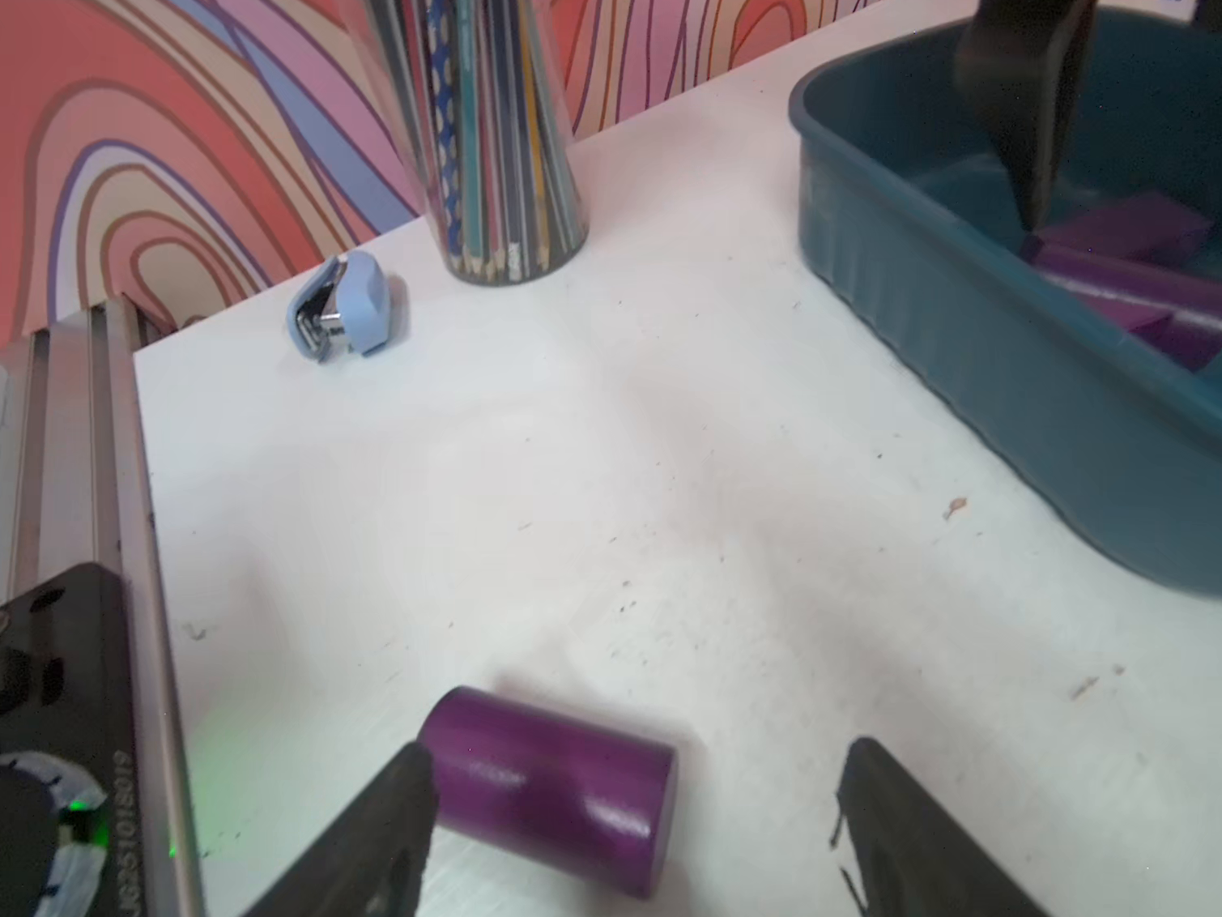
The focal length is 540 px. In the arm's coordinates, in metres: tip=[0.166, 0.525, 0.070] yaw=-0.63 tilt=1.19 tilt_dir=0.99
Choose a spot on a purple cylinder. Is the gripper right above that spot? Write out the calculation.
Purple cylinder: at (550, 787)
Going straight down, the gripper lands at: (655, 813)
Error right in the image ≈ -0.024 m
Error up in the image ≈ 0.005 m
Image right, in the arm's axes = (cos(yaw), sin(yaw)) = (cos(-0.63), sin(-0.63)) = (0.808, -0.589)
Image up, in the arm's axes = (-sin(yaw), cos(yaw)) = (0.589, 0.808)
Move = error right × image right + error up × image up = -0.024 × (0.808, -0.589) + 0.005 × (0.589, 0.808) = (-0.016, 0.018) m
Target = tip + move = (0.166, 0.525) + (-0.016, 0.018) = (0.150, 0.543) m
Length of the move = √((-0.016)² + 0.018²) = 0.024 m
Lined up (within 0.02 m)? 0.024 ≥ 0.02, so no
